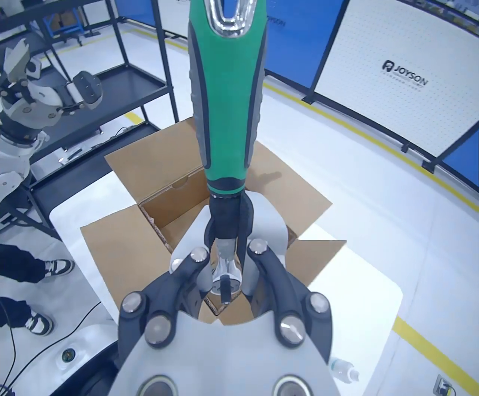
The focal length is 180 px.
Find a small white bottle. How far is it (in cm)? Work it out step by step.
Pixel: (344, 369)
Edge pixels: (340, 380), (347, 361)
Span in pixels = √((347 − 340)² + (380 − 361)²) = 20 px
Physical span ≈ 3.8 cm
Depth = focal length × physical span ÷ span in pixels = 180 × 3.8 ÷ 20 = 34.2 cm
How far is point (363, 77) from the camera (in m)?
1.692
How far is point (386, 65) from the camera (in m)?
1.507
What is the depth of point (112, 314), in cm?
42.4
